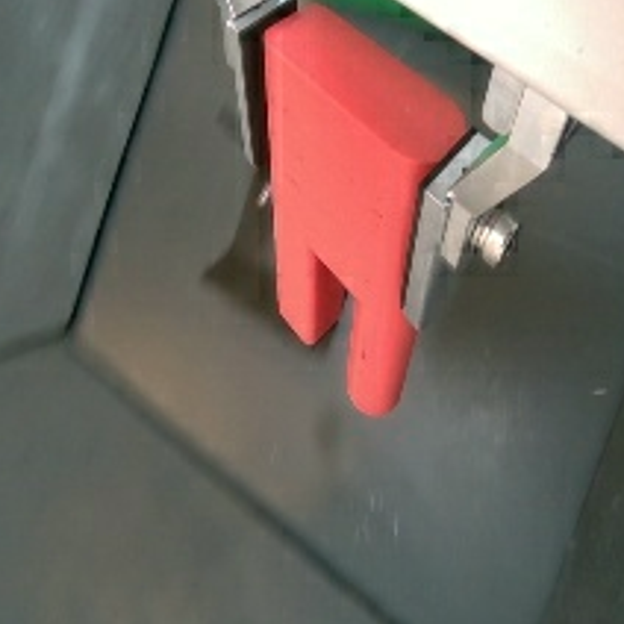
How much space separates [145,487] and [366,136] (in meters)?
0.37

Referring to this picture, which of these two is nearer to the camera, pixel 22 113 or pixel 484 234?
pixel 484 234

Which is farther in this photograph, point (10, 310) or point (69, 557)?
point (10, 310)

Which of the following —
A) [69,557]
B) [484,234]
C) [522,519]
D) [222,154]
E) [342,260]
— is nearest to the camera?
[484,234]

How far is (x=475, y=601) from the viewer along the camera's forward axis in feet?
1.08

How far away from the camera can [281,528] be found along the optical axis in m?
0.40

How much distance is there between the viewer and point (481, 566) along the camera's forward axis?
1.083ft

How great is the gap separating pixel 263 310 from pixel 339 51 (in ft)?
0.87

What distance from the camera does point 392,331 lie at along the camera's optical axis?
5.84 inches

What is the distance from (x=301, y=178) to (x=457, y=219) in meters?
0.06

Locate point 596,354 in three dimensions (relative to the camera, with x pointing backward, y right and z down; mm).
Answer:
(-312, 196, 22)

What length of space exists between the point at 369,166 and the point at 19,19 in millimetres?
499

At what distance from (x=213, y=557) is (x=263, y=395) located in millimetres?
108

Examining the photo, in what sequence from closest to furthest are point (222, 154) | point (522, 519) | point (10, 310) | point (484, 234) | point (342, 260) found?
point (484, 234), point (342, 260), point (522, 519), point (222, 154), point (10, 310)

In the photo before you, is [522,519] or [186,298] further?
[186,298]

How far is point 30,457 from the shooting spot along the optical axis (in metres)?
0.43

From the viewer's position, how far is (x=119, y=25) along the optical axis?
48.2 centimetres

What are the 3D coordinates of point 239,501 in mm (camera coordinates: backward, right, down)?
(-404, -63, 124)

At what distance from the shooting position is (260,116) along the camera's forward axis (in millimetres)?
146

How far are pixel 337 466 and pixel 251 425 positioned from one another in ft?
0.28

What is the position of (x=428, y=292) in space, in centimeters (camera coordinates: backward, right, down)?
(-12.3, 3.1, -0.4)

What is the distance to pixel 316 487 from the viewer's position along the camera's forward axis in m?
0.39

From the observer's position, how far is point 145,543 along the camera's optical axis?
0.38 metres
